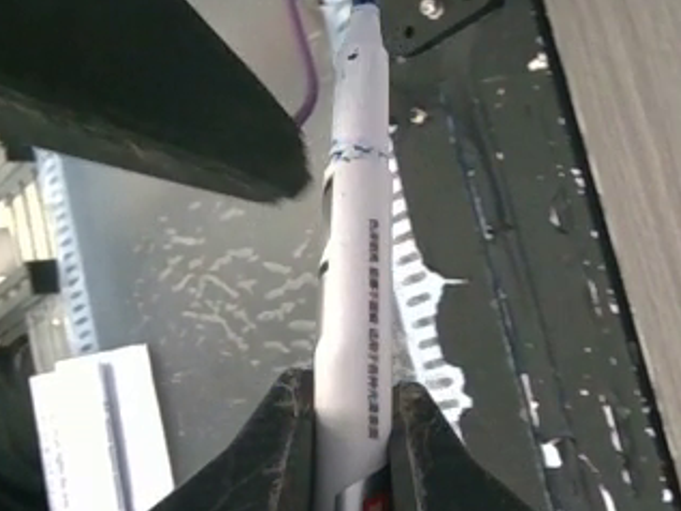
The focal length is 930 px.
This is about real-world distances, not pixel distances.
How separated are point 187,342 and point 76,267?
0.167 metres

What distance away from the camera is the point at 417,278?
476mm

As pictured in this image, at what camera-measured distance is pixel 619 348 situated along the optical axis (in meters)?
0.394

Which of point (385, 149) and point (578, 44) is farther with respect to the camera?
point (578, 44)

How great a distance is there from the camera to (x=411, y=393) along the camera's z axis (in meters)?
0.130

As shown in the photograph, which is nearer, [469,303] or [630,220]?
[630,220]

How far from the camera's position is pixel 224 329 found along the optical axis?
0.608m

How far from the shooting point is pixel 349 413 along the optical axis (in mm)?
116

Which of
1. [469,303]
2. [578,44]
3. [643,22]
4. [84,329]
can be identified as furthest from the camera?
[84,329]

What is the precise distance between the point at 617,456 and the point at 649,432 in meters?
0.020

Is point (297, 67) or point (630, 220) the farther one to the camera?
point (297, 67)

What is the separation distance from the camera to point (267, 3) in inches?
21.83

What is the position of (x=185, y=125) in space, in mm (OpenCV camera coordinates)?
(-21, -18, 130)

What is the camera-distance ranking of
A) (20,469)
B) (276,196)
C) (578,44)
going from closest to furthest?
(276,196)
(578,44)
(20,469)

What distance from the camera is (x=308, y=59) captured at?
52.8cm

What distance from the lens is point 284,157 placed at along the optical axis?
0.141 metres

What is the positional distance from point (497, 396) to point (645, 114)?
0.489ft

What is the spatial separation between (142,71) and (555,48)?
317mm

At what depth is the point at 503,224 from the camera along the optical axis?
1.431 ft

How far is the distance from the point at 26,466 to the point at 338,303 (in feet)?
3.180

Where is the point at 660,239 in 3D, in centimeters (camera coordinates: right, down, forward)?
(13.2, -0.7, 37.7)

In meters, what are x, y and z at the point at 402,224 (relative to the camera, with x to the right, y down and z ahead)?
(0.033, -0.016, 0.482)

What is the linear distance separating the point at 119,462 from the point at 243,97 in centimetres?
60.0
